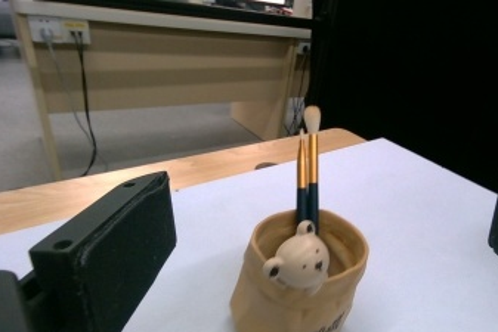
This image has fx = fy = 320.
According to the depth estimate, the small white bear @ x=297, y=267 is 0.154 metres from the camera.
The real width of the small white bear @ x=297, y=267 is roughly 0.029 metres.
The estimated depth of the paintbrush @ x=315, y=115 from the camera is 0.235 metres.
